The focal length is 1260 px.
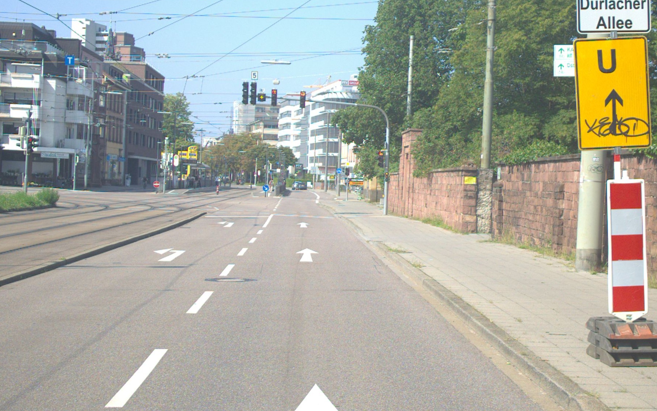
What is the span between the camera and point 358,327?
43.5 feet

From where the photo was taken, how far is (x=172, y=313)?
47.4ft

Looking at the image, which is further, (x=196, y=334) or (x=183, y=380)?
(x=196, y=334)

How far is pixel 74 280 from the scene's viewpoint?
19.3 m

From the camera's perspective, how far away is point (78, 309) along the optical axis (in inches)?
588

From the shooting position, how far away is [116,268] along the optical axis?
22214 mm

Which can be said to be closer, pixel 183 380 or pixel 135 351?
pixel 183 380

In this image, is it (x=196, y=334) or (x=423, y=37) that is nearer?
(x=196, y=334)

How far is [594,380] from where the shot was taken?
362 inches

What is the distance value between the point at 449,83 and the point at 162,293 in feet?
180

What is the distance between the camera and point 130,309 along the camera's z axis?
1489 centimetres

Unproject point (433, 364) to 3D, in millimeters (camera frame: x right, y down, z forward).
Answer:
(879, 1321, 10551)

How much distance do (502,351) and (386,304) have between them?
461cm

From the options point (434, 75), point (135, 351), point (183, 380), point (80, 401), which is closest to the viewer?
point (80, 401)

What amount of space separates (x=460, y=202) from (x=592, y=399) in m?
32.5

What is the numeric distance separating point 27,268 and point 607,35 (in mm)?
13239

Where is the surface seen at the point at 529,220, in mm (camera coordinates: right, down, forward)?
(4680, 336, 29385)

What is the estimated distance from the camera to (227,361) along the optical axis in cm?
1070

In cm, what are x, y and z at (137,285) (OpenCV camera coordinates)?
(-280, 117, 1850)

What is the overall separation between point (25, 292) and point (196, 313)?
3.62m

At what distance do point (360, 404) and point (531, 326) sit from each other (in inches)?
181

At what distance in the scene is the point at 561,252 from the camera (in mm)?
24788

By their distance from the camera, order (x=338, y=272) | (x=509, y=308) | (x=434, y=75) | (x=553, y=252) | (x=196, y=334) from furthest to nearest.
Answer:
(x=434, y=75), (x=553, y=252), (x=338, y=272), (x=509, y=308), (x=196, y=334)
